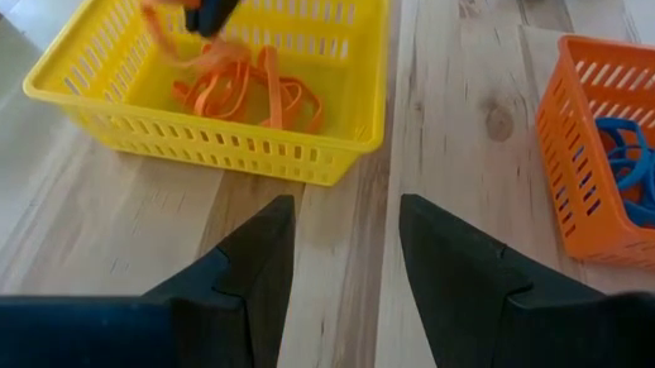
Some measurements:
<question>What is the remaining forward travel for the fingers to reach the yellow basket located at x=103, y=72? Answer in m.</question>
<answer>0.12 meters</answer>
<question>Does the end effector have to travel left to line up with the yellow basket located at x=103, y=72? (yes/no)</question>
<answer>yes</answer>
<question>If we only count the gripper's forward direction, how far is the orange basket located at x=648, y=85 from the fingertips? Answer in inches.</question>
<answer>5 inches</answer>
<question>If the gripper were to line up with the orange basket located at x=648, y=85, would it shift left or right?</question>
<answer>right</answer>
